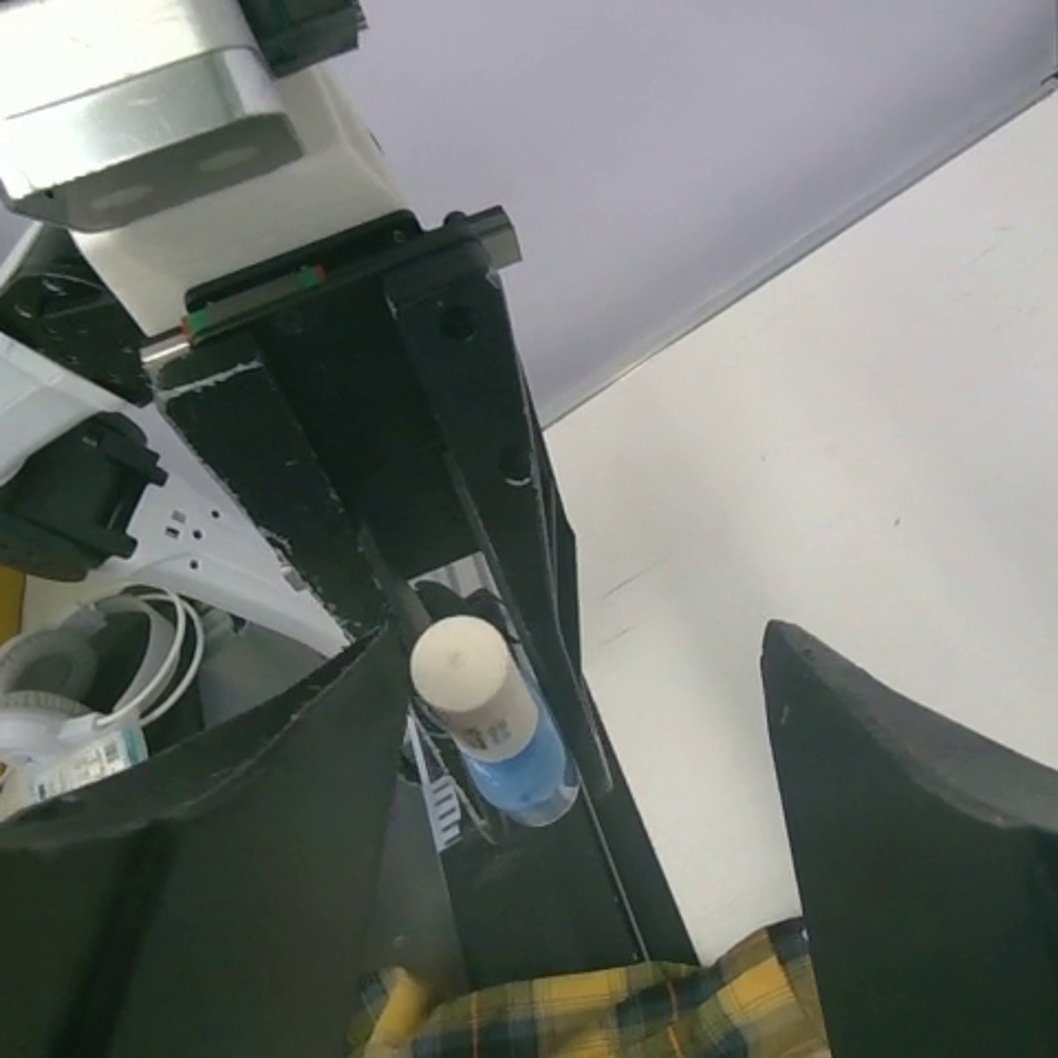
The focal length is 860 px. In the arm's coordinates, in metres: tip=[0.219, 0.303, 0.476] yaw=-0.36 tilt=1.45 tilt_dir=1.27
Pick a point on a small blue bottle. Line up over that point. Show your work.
Small blue bottle: pixel (466, 673)
Going straight down, the gripper lands at: (929, 944)
Offset right in the image ≈ -0.009 m
Offset up in the image ≈ -0.012 m (measured parallel to the ground, though from here the point appears above the landing spot)
Image right, in the arm's axes = (cos(yaw), sin(yaw)) = (cos(-0.36), sin(-0.36)) = (0.936, -0.352)
Image up, in the arm's axes = (-sin(yaw), cos(yaw)) = (0.352, 0.936)
Move = offset right × image right + offset up × image up = -0.009 × (0.936, -0.352) + (-0.012) × (0.352, 0.936) = (-0.013, -0.008) m
New position = tip + move = (0.219, 0.303) + (-0.013, -0.008) = (0.206, 0.295) m
Length of the move = √((-0.013)² + (-0.008)²) = 0.015 m
Lined up before the move (within 0.02 m)? 0.015 < 0.02, so yes
